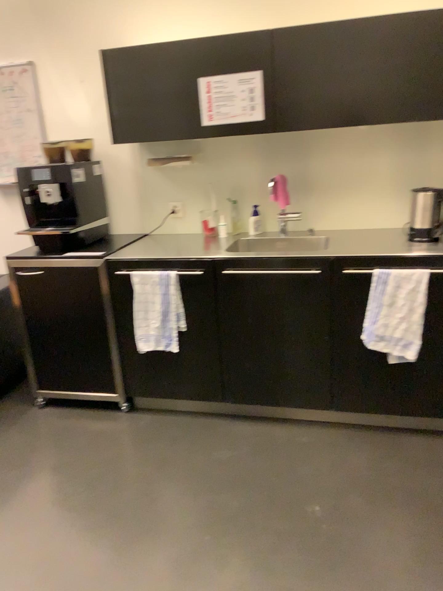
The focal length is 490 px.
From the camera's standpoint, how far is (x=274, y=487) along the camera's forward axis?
2074 mm

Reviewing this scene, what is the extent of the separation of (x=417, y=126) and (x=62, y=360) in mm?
2277

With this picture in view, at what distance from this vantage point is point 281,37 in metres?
2.20

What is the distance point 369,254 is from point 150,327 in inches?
49.0

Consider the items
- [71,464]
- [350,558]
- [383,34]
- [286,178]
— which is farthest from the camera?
[286,178]

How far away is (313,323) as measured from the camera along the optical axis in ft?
7.58

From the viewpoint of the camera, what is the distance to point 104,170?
2947mm

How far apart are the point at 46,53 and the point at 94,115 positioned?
437mm

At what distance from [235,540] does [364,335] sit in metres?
1.02

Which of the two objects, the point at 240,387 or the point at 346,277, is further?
the point at 240,387

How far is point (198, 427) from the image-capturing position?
2547 millimetres

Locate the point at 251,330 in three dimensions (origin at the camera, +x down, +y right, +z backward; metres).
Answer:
(0.20, 0.15, -2.40)

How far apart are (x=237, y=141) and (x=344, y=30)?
0.81 m

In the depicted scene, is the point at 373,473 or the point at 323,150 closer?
the point at 373,473

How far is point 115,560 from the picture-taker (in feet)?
5.77

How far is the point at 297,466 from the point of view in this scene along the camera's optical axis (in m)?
2.20

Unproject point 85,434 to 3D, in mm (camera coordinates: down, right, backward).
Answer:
(757, -705, -2555)

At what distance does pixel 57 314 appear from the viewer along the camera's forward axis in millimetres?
2662

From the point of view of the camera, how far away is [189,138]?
256 cm

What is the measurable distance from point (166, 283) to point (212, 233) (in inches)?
23.9

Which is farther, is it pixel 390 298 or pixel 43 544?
pixel 390 298

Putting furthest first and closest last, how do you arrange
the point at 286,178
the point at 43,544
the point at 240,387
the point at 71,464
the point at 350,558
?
the point at 286,178
the point at 240,387
the point at 71,464
the point at 43,544
the point at 350,558

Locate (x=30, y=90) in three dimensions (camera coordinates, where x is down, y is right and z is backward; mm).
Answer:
(-1184, -1134, -2914)
